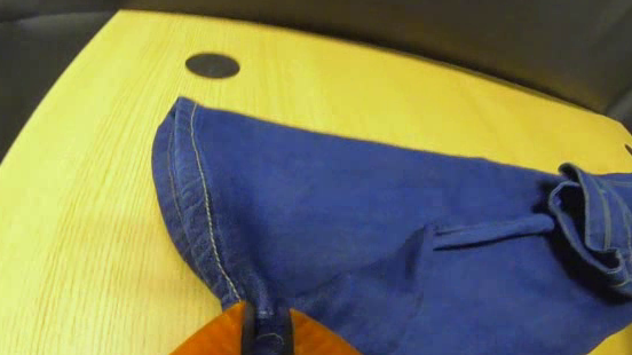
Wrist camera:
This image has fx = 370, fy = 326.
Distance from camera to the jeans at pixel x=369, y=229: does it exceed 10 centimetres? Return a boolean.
true

